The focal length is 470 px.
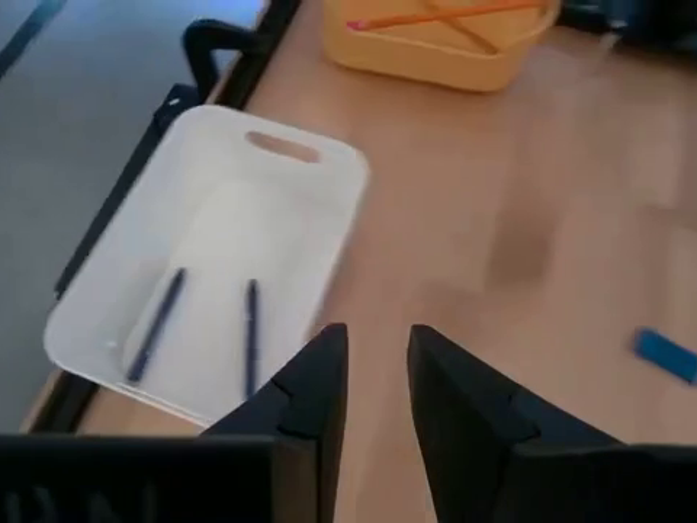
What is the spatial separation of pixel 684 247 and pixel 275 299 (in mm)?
331

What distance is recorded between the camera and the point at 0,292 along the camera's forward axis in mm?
1222

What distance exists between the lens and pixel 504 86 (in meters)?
0.443

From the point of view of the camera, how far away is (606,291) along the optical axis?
36.6 cm

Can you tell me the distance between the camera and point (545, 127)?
0.430 meters

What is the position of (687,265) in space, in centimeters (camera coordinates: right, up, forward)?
(27.0, -0.3, 37.8)

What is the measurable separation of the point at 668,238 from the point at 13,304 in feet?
4.659

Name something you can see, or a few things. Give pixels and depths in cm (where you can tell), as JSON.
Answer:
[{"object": "narrow white bin", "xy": [217, 276], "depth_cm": 35.8}, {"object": "yellow-orange bin", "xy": [440, 35]}]

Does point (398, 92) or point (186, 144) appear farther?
point (398, 92)

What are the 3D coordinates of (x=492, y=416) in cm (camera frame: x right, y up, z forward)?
(2.0, -2.1, 6.4)

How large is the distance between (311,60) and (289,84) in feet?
0.122

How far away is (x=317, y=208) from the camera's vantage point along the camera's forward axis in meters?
0.381

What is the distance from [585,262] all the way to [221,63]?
14.63 inches

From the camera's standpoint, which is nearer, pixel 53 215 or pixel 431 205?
pixel 431 205

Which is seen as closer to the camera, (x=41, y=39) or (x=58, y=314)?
(x=58, y=314)

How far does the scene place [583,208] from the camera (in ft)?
1.301

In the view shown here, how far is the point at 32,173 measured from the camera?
53.68 inches

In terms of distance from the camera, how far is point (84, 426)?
0.313m
